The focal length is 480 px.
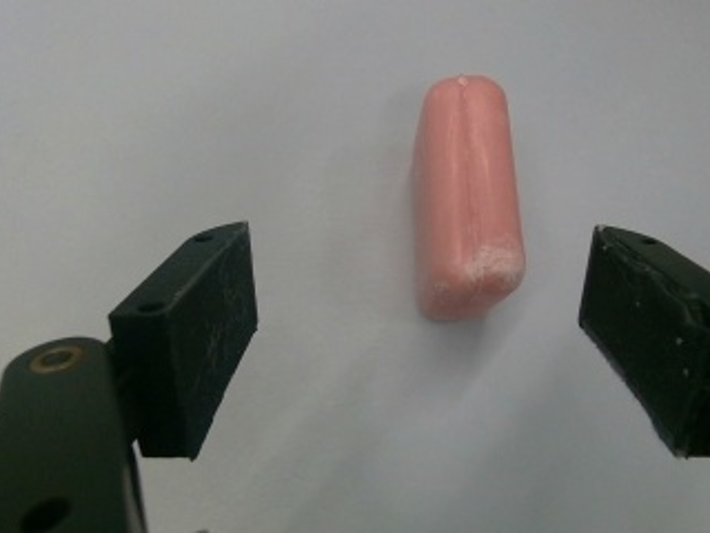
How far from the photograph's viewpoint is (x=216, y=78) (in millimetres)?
230

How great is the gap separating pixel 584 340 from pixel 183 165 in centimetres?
18.6

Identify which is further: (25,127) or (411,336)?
(25,127)

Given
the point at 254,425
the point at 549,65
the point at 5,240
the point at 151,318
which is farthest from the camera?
the point at 549,65

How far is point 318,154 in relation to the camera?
21.7cm

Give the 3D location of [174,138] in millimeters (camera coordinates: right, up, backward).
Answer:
(-80, 57, -221)

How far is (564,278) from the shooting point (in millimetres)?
196

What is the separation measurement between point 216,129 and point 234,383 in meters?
0.113

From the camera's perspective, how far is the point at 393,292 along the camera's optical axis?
196 millimetres

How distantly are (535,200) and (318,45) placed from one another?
12.8cm

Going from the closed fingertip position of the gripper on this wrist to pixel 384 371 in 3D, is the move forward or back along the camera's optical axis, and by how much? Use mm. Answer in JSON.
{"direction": "forward", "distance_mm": 79}

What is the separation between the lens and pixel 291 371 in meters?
0.187

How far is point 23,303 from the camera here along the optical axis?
19.9cm

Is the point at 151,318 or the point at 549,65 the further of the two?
the point at 549,65

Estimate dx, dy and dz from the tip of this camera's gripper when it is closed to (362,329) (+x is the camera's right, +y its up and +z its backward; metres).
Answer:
(-0.009, -0.030, -0.084)

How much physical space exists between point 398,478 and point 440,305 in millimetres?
67

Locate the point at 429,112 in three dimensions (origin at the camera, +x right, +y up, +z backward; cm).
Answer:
(2.6, 5.4, -16.8)

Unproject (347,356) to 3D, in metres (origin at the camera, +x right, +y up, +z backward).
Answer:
(-0.003, -0.035, -0.189)

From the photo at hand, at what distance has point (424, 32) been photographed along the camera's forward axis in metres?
0.235

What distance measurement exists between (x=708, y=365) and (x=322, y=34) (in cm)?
22.2

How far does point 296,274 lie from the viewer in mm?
200

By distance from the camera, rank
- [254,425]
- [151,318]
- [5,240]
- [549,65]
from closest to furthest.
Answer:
[151,318], [254,425], [5,240], [549,65]

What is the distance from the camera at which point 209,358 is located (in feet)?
0.285

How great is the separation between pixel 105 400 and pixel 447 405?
0.458ft

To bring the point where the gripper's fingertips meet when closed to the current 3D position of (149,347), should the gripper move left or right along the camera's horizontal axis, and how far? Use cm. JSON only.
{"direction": "left", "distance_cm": 4.3}

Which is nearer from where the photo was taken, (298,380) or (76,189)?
(298,380)

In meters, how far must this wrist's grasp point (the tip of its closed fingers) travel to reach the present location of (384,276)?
0.092
